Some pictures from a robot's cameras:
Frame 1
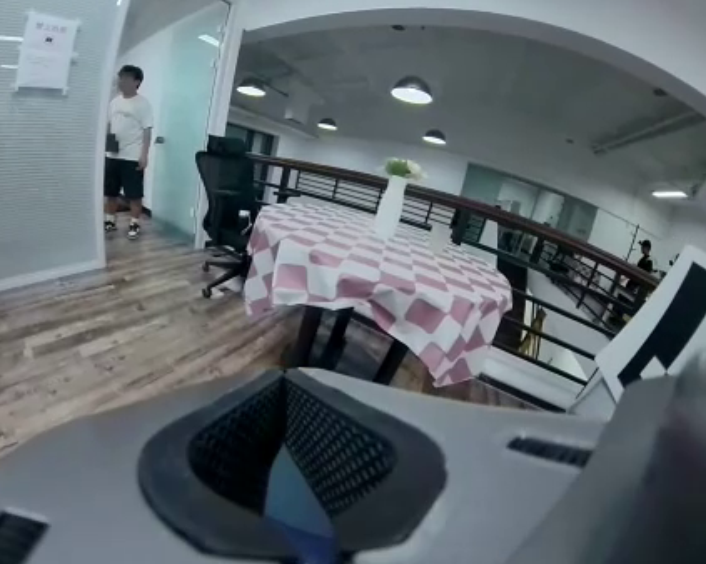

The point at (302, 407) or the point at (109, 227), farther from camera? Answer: point at (109, 227)
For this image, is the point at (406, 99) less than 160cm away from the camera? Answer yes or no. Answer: No.
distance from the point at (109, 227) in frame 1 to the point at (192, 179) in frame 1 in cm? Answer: 115
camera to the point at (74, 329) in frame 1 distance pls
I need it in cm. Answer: 79
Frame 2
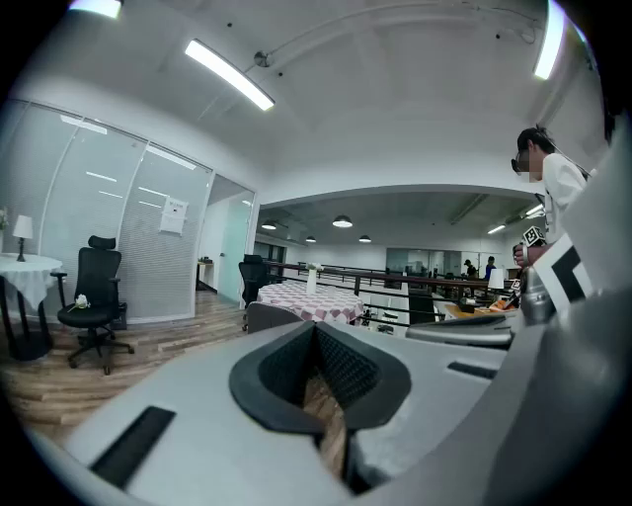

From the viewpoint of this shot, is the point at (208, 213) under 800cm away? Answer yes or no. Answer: Yes.
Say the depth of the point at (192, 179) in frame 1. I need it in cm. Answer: 188
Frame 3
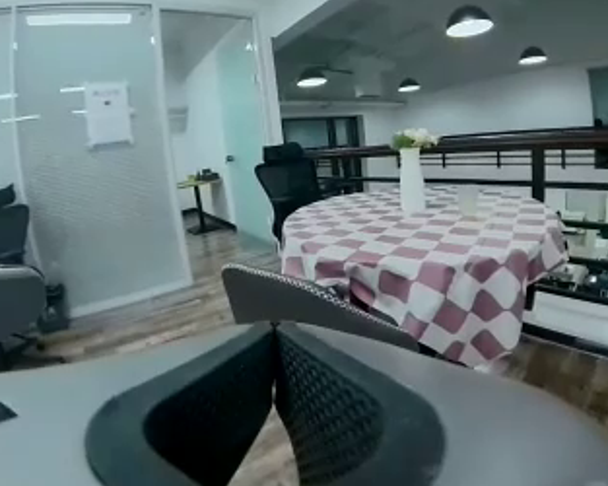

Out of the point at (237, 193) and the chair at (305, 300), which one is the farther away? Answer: point at (237, 193)
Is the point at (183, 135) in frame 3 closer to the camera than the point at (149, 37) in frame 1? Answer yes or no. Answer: No.
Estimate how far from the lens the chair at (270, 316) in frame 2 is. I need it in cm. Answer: 74
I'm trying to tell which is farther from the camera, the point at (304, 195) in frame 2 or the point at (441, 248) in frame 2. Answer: point at (441, 248) in frame 2
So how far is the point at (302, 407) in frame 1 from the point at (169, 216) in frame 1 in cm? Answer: 289
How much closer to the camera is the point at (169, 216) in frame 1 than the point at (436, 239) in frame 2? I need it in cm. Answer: 292
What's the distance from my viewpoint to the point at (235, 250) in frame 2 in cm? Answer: 285
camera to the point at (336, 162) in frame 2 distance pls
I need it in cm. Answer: 223
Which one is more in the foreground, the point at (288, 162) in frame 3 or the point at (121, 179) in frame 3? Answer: point at (121, 179) in frame 3
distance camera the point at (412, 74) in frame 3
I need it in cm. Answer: 568
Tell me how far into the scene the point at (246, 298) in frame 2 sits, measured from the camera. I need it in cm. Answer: 202
